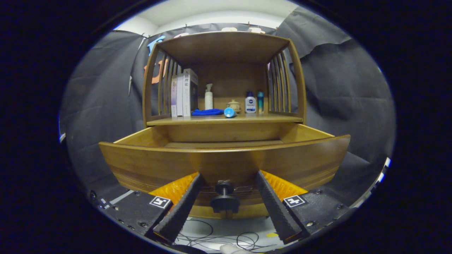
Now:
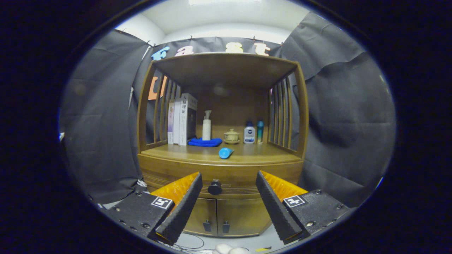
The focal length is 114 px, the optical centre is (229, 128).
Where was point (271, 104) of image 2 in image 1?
[269, 77]
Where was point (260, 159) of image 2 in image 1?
[263, 118]
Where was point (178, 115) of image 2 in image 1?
[181, 89]
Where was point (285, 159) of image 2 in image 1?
[287, 119]
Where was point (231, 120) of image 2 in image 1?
[232, 93]
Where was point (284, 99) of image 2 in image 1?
[281, 72]
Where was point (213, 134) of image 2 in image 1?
[215, 105]
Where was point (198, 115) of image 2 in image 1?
[199, 89]
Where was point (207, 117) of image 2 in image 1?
[208, 90]
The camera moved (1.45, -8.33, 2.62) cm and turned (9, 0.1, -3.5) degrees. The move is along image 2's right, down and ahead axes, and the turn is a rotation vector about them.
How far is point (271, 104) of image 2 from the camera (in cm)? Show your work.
Match in image 1: (269, 77)
Lens distortion: too large to triangulate
Depth by eye ≈ 60.9 cm
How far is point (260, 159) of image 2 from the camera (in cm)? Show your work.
Match in image 1: (263, 118)
Lens distortion: too large to triangulate
Depth by eye ≈ 32.3 cm
